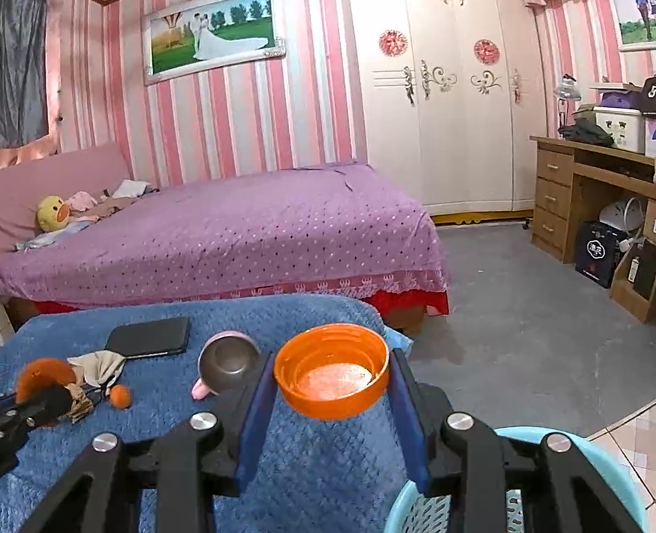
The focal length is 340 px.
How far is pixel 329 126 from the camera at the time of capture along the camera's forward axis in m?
2.792

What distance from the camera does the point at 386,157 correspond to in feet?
7.624

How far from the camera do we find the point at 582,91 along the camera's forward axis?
166.9 cm

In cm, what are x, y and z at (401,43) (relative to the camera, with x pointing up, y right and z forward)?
(158.6, 51.8, 201.1)

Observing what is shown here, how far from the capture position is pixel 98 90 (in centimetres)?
233.2

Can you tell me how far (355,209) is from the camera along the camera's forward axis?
46.78 inches

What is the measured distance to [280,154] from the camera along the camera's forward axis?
112.81 inches

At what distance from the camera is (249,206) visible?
1461 mm

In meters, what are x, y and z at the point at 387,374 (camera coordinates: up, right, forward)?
(-0.035, 0.019, 0.106)

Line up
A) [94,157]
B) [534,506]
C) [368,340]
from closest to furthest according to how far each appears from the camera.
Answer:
[534,506] → [368,340] → [94,157]

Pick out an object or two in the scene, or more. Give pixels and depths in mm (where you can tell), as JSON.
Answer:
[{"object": "orange plastic lid", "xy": [332, 371], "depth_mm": 113}, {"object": "light blue mesh basket", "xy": [620, 481]}]

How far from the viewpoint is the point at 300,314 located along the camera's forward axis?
0.525 meters

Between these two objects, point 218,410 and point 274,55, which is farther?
point 274,55

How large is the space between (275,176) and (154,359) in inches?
79.88

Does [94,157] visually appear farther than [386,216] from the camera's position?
Yes

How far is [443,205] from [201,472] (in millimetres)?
2617

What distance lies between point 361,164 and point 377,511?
7.881 feet

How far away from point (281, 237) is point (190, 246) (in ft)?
1.067
